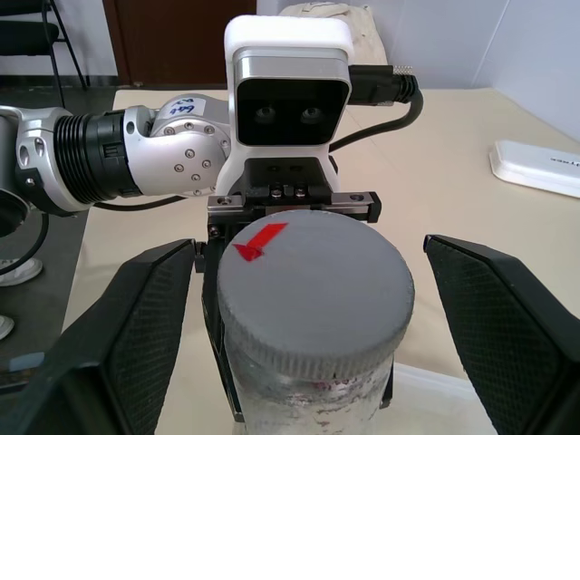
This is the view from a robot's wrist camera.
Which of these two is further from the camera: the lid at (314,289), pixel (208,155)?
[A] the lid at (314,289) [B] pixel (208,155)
B
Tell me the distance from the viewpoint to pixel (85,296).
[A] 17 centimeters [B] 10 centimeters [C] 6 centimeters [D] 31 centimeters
D
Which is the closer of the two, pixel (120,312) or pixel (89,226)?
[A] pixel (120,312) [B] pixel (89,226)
A
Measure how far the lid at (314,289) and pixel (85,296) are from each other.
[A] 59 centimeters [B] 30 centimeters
B
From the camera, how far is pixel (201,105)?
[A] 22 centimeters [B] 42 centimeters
A
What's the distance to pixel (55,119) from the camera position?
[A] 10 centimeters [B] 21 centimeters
B
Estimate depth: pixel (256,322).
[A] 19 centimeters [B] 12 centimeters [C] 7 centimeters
C
